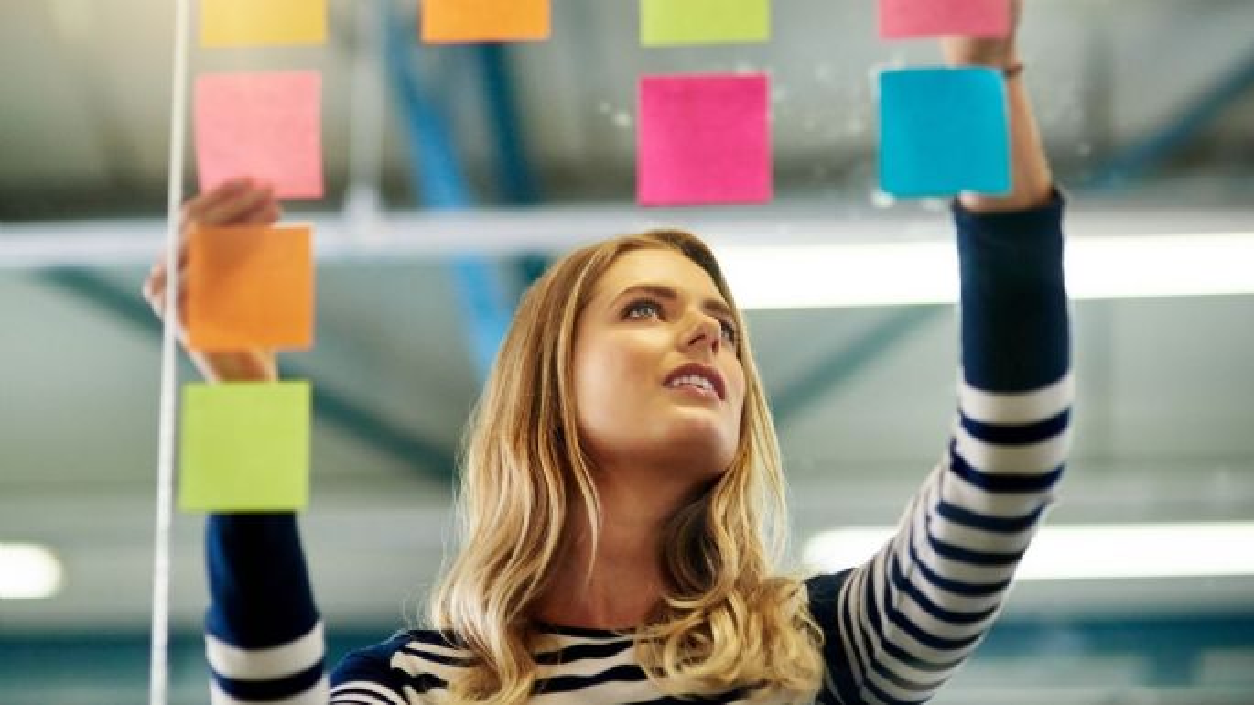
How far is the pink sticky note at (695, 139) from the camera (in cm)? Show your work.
Edges: (636, 138), (771, 138)
Actual size ~ 7.9 cm
Apparent size = 771 - 636 = 135 px
Focal length ~ 2920 px
Depth = focal length * actual size / apparent size = 2920 * 7.9 / 135 = 170.9 cm
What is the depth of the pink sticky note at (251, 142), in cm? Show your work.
Edges: (194, 134), (321, 134)
Actual size ~ 7.6 cm
Apparent size = 321 - 194 = 127 px
Depth = focal length * actual size / apparent size = 2920 * 7.6 / 127 = 174.7 cm
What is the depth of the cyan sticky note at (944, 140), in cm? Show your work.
Edges: (878, 132), (1009, 132)
Actual size ~ 7.6 cm
Apparent size = 1009 - 878 = 131 px
Depth = focal length * actual size / apparent size = 2920 * 7.6 / 131 = 169.4 cm
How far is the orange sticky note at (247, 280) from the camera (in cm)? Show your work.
Edges: (181, 290), (315, 290)
Actual size ~ 7.9 cm
Apparent size = 315 - 181 = 134 px
Depth = focal length * actual size / apparent size = 2920 * 7.9 / 134 = 172.1 cm
